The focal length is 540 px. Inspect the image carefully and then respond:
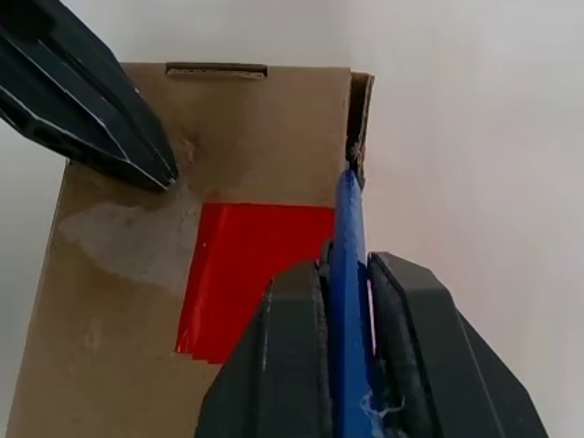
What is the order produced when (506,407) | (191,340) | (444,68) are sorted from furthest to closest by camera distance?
(444,68) > (191,340) > (506,407)

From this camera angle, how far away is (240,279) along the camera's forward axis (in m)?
0.14

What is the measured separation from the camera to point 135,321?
0.14 meters

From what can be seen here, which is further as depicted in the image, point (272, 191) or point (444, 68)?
point (444, 68)

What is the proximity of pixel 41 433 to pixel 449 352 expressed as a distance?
0.366 feet

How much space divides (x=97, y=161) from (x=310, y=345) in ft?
0.34

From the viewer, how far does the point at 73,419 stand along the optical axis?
133 millimetres

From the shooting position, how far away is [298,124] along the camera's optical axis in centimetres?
15.7

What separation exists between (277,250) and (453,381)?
0.09 meters

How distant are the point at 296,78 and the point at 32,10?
0.07 meters

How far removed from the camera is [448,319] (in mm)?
69

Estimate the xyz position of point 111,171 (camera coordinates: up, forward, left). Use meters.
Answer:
(0.013, 0.151, 0.050)

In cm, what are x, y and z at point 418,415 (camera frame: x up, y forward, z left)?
(-2.2, 6.0, -1.4)

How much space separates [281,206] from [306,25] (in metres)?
0.14

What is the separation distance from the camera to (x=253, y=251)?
0.477 ft

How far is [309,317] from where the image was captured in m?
0.07

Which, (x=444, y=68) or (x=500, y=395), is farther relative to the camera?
(x=444, y=68)

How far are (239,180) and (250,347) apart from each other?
0.09 meters

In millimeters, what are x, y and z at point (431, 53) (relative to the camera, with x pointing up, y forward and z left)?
(74, 238, -62)

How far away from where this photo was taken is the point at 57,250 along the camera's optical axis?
15.1 cm

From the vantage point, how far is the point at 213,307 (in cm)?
14.1

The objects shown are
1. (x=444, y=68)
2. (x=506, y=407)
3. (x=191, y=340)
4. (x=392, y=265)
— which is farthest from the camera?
(x=444, y=68)

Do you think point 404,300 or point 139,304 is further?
point 139,304
